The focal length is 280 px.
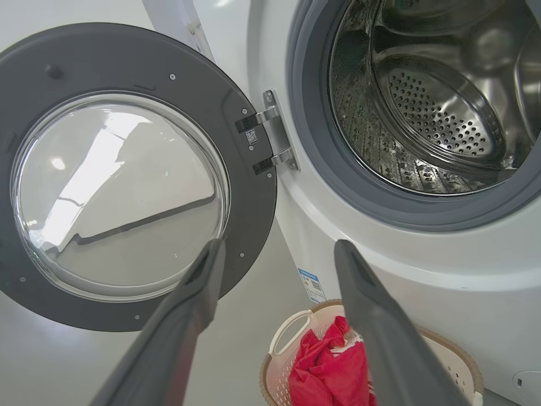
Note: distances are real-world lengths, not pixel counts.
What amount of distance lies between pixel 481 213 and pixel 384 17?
1.386ft

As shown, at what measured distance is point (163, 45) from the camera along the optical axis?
34.5 centimetres

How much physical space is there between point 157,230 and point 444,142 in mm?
577

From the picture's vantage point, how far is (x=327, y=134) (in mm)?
427

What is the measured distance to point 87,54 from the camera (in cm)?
32.8

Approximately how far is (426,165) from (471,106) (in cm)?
13.4

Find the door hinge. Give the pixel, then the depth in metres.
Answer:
(274, 138), 0.442 metres

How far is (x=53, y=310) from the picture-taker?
0.369 m

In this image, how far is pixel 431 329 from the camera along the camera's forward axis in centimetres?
40.6

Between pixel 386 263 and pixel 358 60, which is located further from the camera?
pixel 358 60

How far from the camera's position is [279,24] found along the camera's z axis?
1.145 ft

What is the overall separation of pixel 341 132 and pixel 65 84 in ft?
1.272

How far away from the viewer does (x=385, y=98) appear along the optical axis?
1.964 feet

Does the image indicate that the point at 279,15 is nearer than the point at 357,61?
Yes

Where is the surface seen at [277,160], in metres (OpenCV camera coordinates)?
(0.011, -0.069, 0.454)

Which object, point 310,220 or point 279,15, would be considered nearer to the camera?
point 279,15

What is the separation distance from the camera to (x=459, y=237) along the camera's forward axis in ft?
1.064

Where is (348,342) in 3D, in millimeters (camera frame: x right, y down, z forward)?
(128, 231, 457)
